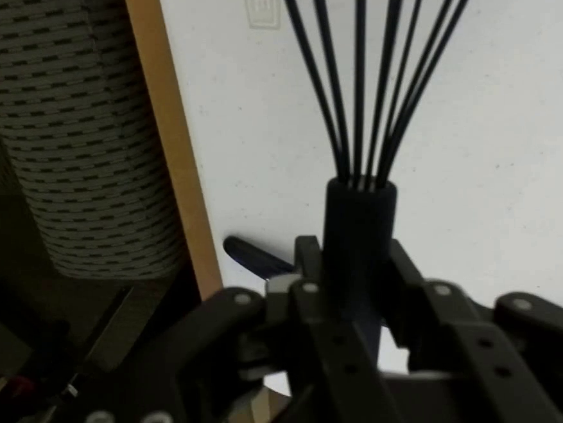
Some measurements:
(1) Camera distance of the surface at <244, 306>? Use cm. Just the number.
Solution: 11.5
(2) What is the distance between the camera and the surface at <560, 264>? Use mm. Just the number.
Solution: 265
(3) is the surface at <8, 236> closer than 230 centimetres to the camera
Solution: yes
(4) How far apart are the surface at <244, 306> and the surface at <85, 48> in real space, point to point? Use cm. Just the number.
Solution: 28.7
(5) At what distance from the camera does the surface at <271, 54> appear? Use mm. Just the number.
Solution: 244
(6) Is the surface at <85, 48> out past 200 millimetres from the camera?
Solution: yes
